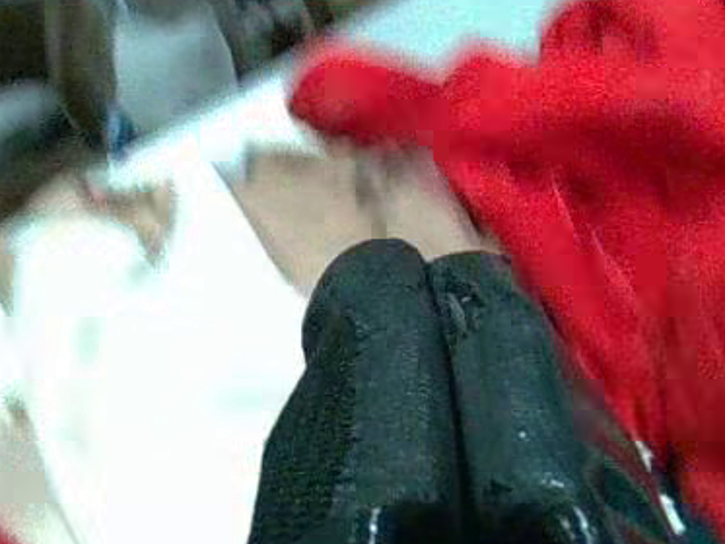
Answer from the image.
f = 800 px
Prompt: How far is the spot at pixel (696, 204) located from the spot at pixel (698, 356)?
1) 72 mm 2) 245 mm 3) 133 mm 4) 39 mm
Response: 1

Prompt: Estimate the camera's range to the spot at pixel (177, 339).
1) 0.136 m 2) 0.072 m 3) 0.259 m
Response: 3

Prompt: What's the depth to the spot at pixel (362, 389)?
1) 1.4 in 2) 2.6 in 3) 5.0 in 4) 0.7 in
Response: 2

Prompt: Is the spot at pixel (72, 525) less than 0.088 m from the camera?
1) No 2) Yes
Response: 1

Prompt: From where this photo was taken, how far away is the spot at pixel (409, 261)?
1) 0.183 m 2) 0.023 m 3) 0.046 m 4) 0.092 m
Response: 4

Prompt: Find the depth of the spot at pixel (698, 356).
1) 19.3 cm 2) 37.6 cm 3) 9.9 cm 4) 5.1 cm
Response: 1

